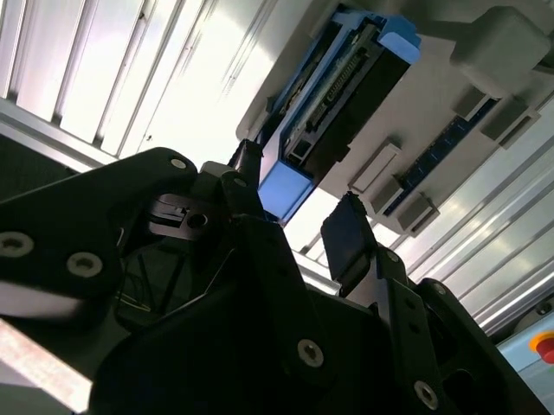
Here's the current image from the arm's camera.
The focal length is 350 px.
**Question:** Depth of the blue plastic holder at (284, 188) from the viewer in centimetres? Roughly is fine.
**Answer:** Approx. 17 centimeters

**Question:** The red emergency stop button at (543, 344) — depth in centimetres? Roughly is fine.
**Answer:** Approx. 39 centimeters

